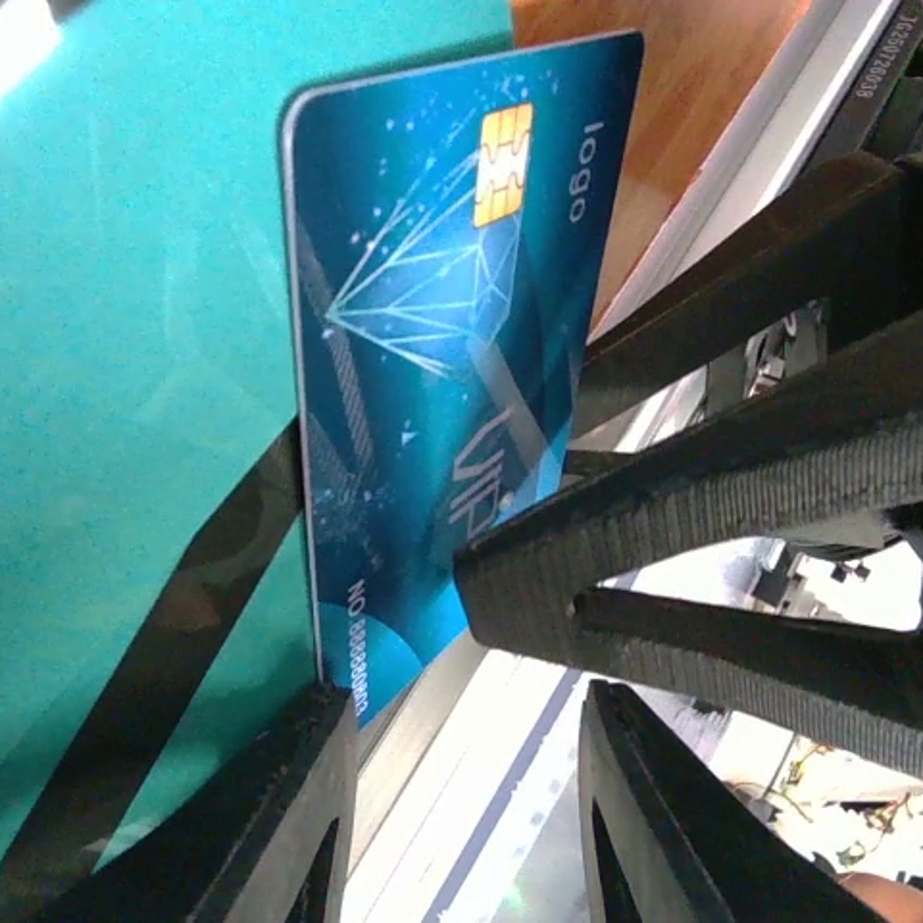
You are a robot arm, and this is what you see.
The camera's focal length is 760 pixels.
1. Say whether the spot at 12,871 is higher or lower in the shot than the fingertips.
Lower.
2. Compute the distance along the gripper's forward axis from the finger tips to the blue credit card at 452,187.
0.006 m.
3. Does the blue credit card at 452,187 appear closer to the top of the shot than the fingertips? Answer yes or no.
Yes.
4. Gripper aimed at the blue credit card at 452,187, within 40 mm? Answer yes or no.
No.
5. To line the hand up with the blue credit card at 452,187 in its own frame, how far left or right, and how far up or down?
0.002 m to the left; 0.064 m up.
